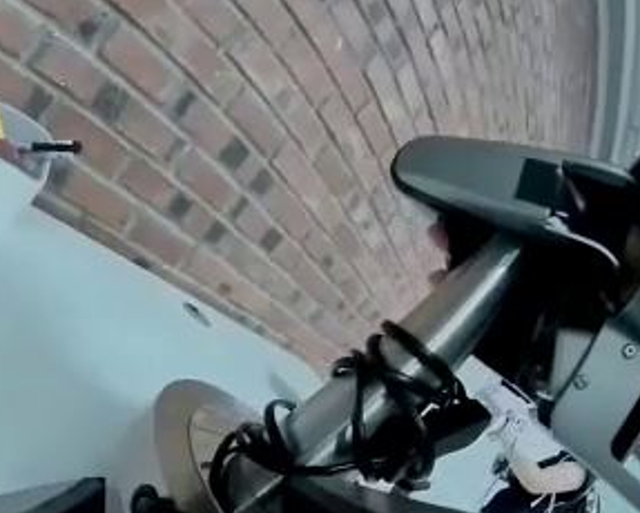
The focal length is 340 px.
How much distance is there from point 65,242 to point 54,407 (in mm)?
259

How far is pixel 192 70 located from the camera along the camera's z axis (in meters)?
0.409

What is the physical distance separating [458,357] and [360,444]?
5.6 cm

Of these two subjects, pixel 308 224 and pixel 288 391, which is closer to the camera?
pixel 288 391

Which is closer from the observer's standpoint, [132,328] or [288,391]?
[132,328]

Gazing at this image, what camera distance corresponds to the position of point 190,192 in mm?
489

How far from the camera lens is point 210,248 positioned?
56.3 cm

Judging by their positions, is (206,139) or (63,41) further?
(206,139)

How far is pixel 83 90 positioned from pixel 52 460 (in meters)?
0.407

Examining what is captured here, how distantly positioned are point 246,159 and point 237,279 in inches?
9.12

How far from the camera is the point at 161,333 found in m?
0.345

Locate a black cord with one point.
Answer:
(402, 400)

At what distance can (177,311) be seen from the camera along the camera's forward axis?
44.1cm

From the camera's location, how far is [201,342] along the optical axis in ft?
1.380

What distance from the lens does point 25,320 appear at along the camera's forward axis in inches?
6.93

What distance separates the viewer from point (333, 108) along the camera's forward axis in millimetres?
591

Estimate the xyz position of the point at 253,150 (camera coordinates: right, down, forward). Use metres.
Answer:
(-0.099, -0.170, 0.530)

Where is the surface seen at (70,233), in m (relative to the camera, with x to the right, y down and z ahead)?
(-0.314, -0.043, 0.357)
